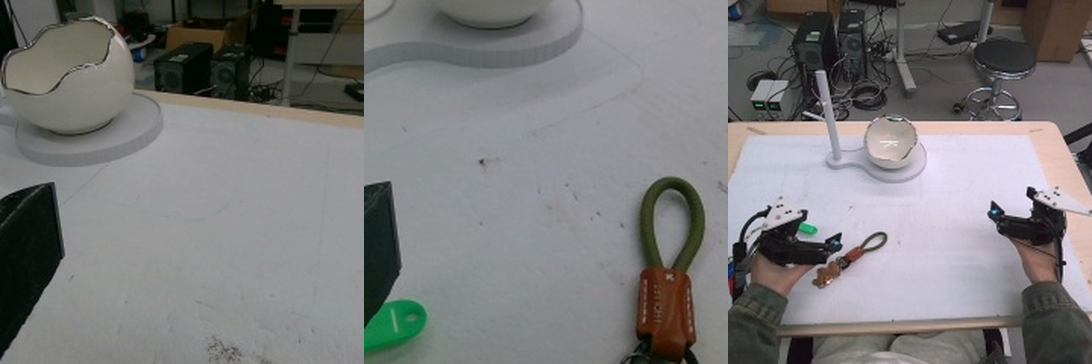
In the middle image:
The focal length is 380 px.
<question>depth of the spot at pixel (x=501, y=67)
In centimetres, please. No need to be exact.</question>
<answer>approx. 30 cm</answer>
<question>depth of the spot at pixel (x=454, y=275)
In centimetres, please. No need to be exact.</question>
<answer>approx. 18 cm</answer>
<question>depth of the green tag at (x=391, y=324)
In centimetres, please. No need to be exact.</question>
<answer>approx. 15 cm</answer>
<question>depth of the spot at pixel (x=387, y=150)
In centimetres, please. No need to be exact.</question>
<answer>approx. 23 cm</answer>
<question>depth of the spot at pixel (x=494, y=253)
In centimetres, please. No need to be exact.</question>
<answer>approx. 19 cm</answer>
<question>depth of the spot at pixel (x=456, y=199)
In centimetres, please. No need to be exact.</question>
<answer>approx. 21 cm</answer>
